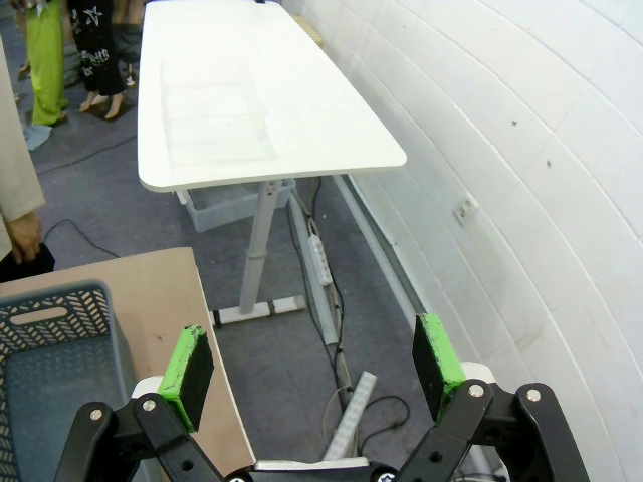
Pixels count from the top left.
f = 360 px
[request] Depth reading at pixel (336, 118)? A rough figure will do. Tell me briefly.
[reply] Looks like 87 centimetres.
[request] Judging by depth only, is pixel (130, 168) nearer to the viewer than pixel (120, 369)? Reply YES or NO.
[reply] NO
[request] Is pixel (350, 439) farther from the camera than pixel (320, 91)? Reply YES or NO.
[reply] YES
